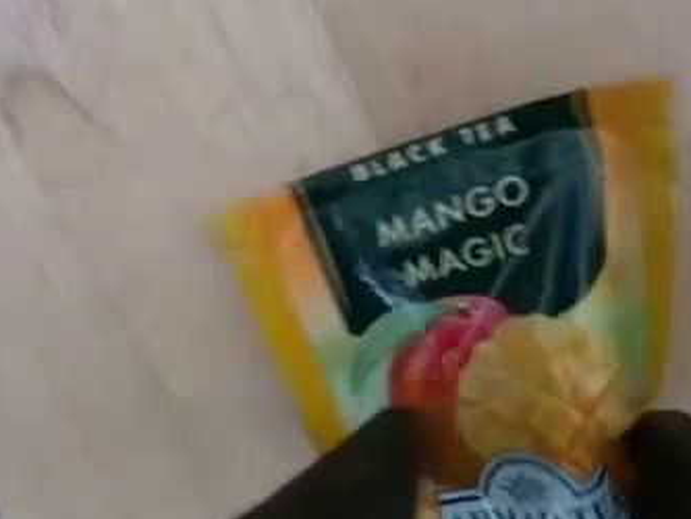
Guess how far the surface at (268, 486) is from the lens. Use centimetres. No need to be exact.
The surface at (268, 486) sits 9 cm from the camera.
Checking: how far is the surface at (372, 495) from my camera right now? Use centimetres. No need to be exact.
The surface at (372, 495) lies at roughly 7 cm from the camera.
How far away from the viewer does the surface at (571, 445) sit? Use centimetres. No need to be exact.
The estimated depth of the surface at (571, 445) from the camera is 8 cm.
Checking: how far is the surface at (218, 140) from my camera right now? Use centimetres. No need to be exact.
The distance between the camera and the surface at (218, 140) comes out to 8 cm.
How far do you reckon the surface at (15, 117) is from the surface at (299, 63)? Use centimetres. No need to be exact.
A string stretched from the surface at (15, 117) to the surface at (299, 63) would measure 3 cm.
how far is it the surface at (71, 119) to the surface at (571, 445)
Use centimetres. No need to be exact.
The distance of the surface at (71, 119) from the surface at (571, 445) is about 7 cm.
What is the direct line distance between the surface at (218, 140) and the surface at (268, 486)? Use centimetres. No need to be exact.
The real-world distance between the surface at (218, 140) and the surface at (268, 486) is approximately 5 cm.
Can you tell how far the surface at (15, 117) is from the camera? Use centimetres. No need to be exact.
The surface at (15, 117) is at a depth of 8 cm.
